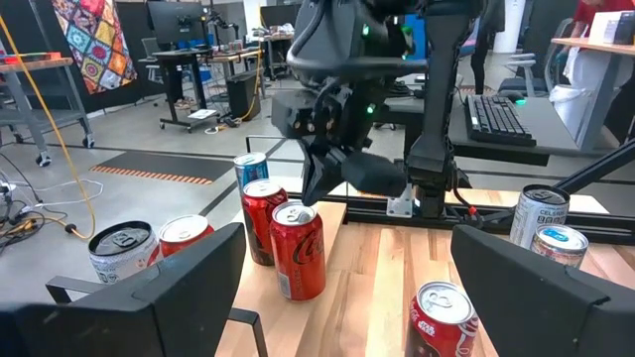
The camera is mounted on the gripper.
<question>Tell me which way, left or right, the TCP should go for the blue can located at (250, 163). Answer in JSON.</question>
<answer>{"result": "left"}</answer>
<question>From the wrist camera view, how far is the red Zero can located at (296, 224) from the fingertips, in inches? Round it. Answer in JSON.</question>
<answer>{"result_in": 11}</answer>
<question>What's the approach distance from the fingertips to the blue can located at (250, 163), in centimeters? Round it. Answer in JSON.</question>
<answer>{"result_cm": 39}</answer>
